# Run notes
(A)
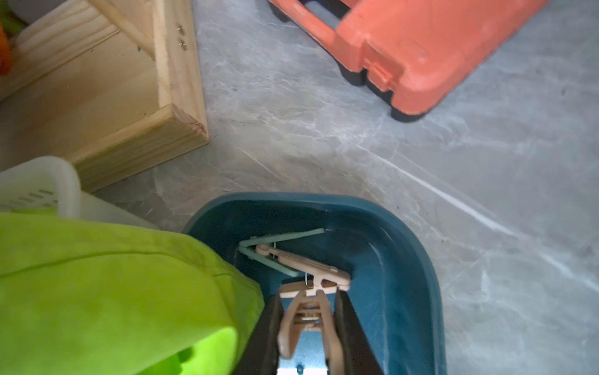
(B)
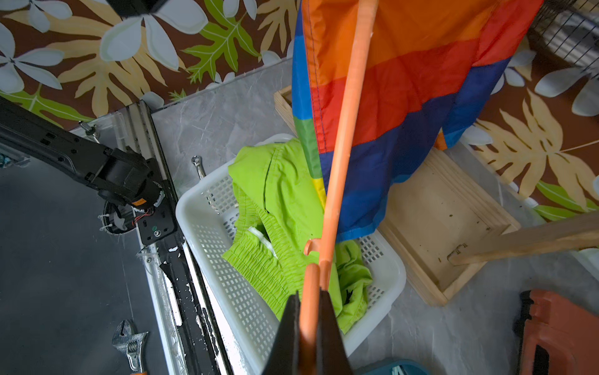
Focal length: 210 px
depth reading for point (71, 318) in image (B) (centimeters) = 39.5
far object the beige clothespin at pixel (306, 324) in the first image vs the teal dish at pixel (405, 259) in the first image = teal dish
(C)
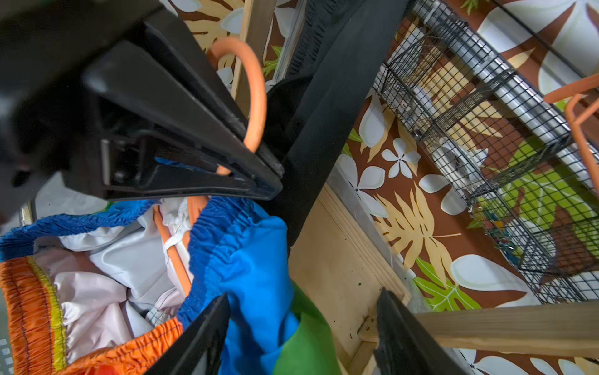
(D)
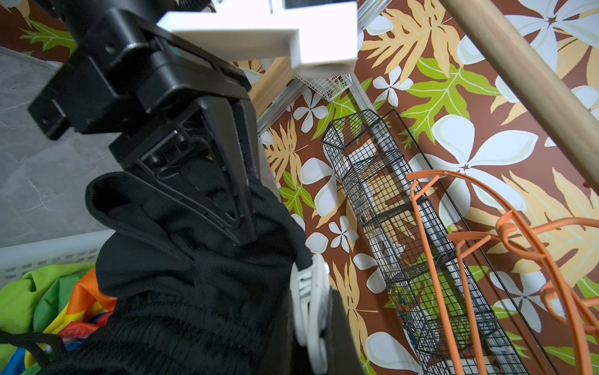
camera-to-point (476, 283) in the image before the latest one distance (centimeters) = 47.5
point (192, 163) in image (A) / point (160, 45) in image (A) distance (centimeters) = 11.4
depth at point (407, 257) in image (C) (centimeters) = 59.2
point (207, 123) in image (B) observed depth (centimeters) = 58.2
